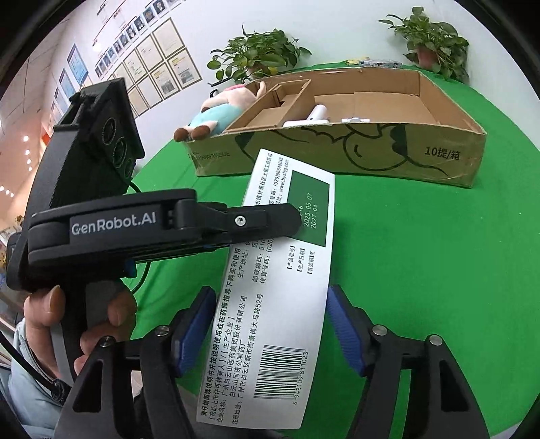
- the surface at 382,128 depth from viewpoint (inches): 6.8
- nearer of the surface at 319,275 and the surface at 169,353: surface at 169,353
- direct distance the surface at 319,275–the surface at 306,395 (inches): 3.0
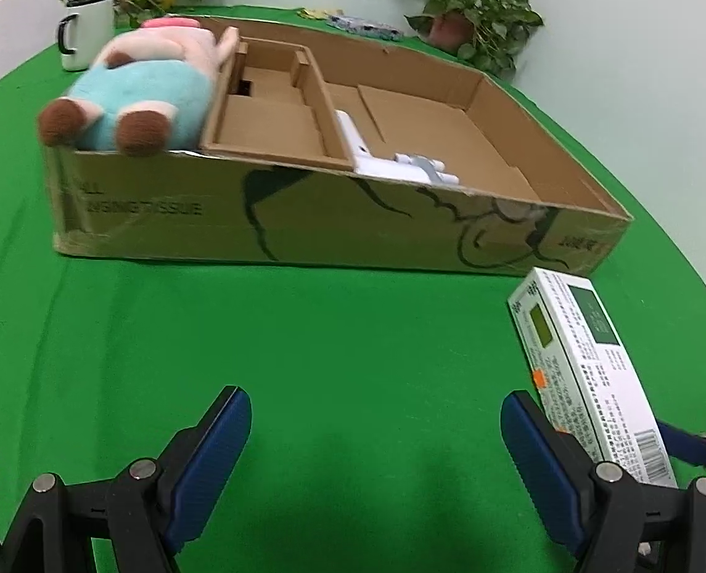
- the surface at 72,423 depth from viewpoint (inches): 5.0
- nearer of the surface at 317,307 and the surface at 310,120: surface at 317,307
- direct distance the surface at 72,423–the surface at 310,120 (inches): 9.7
